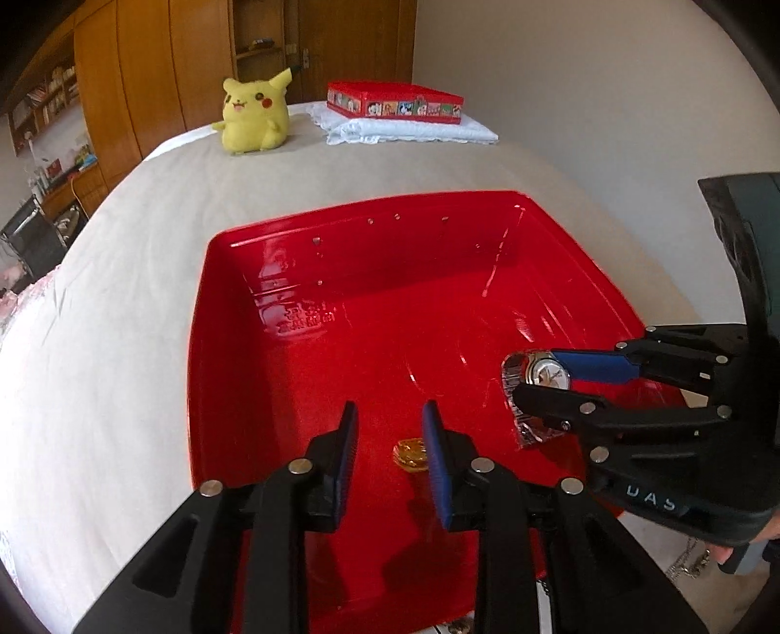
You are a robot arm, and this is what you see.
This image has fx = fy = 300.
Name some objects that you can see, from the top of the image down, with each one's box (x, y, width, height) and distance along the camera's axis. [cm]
yellow Pikachu plush toy: [213, 68, 79, 85], 35.8 cm
red plastic box: [327, 81, 137, 43], 42.7 cm
red box lid: [329, 81, 135, 25], 49.5 cm
white folded cloth: [300, 101, 198, 44], 44.6 cm
red plastic box: [188, 191, 456, 443], 22.3 cm

